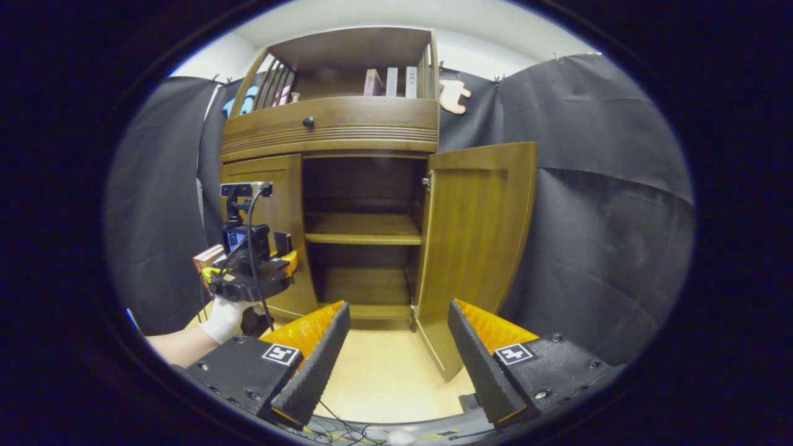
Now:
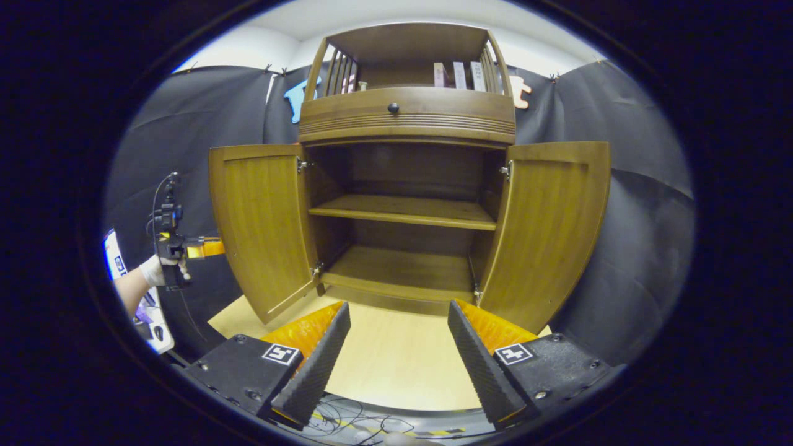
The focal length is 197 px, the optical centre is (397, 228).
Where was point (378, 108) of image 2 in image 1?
[297, 122]
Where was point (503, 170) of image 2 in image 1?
[424, 180]
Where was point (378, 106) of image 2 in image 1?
[297, 120]
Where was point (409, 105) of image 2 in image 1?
[326, 118]
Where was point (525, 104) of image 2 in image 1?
[462, 109]
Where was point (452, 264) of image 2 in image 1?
[388, 279]
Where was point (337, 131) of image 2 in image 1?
[256, 149]
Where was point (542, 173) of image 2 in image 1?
[462, 182]
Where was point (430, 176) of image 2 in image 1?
[357, 189]
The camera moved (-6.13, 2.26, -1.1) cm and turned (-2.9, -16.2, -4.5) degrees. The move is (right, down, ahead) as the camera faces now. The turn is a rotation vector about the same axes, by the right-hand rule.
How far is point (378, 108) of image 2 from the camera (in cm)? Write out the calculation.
Same point in image 1: (297, 122)
Lens distortion: too large to triangulate
Estimated depth ≈ 39.8 cm
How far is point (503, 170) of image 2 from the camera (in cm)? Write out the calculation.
Same point in image 1: (424, 180)
Lens distortion: too large to triangulate
Estimated depth ≈ 39.2 cm
